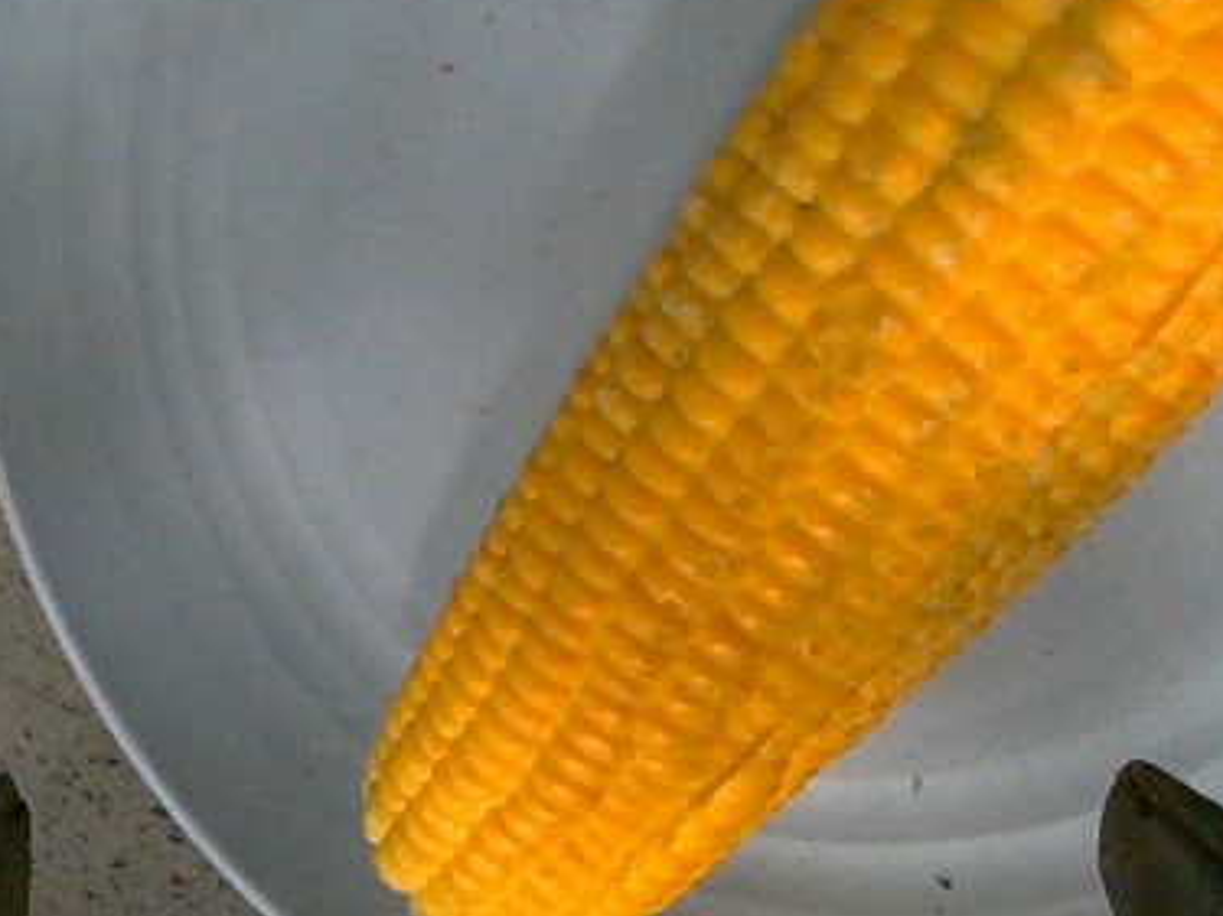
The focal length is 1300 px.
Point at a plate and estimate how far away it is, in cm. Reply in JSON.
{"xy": [363, 27], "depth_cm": 17.4}
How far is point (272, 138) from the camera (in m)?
0.182
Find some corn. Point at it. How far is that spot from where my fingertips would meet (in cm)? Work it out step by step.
Where the fingertips would meet: at (556, 806), depth ≈ 10.0 cm
Corn: at (1159, 34), depth ≈ 9.5 cm
Forward = object depth - fingertip depth = 9.5 - 10.0 = -0.5 cm
Right of the fingertips ≈ 4.4 cm
Down from the fingertips ≈ -5.8 cm
Distance = √(forward² + right² + down²) = √((-0.5)² + 4.4² + (-5.8)²) = 7.3 cm
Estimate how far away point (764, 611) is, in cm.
11.8
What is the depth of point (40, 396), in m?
0.186
